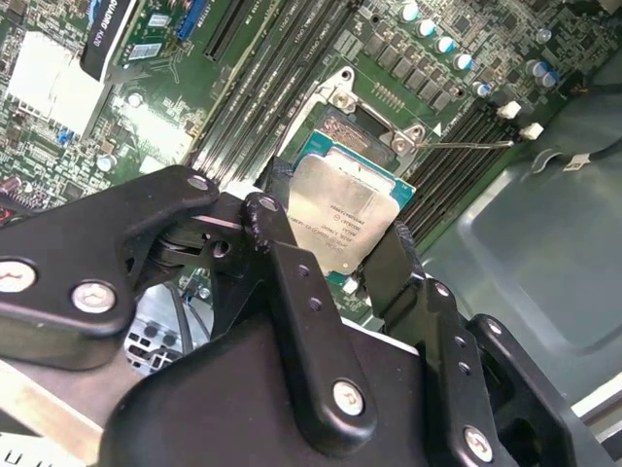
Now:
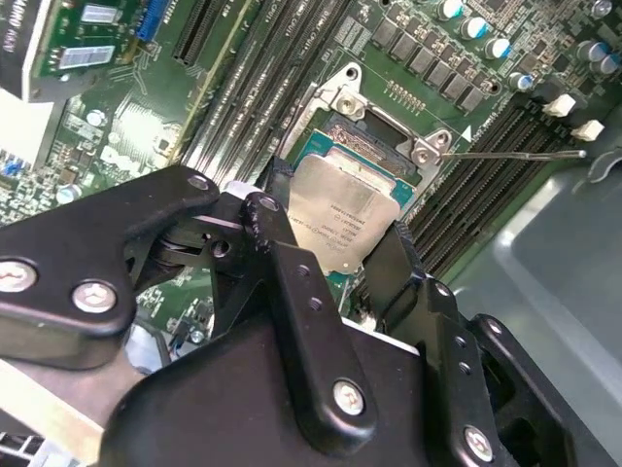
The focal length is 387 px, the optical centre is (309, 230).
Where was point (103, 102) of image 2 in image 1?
[142, 87]
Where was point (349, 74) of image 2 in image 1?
[344, 75]
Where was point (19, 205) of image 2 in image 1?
[63, 170]
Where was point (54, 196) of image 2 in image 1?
[94, 163]
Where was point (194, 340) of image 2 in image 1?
[202, 296]
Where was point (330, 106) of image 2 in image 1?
[328, 101]
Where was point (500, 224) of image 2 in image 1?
[463, 206]
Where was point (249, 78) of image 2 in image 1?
[263, 74]
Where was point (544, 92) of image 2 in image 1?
[496, 99]
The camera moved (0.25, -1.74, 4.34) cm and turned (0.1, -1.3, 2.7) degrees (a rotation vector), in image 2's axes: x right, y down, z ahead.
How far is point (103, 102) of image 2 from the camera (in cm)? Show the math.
In image 1: (142, 87)
Lens distortion: small
With the camera's turn undone = (142, 87) rotated by (-0.1, 1.3, -2.7) degrees = (146, 97)
Shift in x = 146 - 103 = 43 px
Pixels from centre = 146 - 309 = -163 px
Depth = (focal length × move right - pixels from centre × move ahead) / shift = (387 × 0.25 - (-163) × 4.34) / 43 = (96.75 - (-707.42)) / 43 = 804.17 / 43 = 18.7 cm
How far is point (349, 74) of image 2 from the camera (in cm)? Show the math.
In image 1: (344, 75)
Lens distortion: small
With the camera's turn undone = (344, 75) rotated by (-0.1, 1.3, -2.7) degrees = (345, 74)
Shift in x = 345 - 349 = -4 px, too small to triangulate
Depth ≈ 18.0 cm
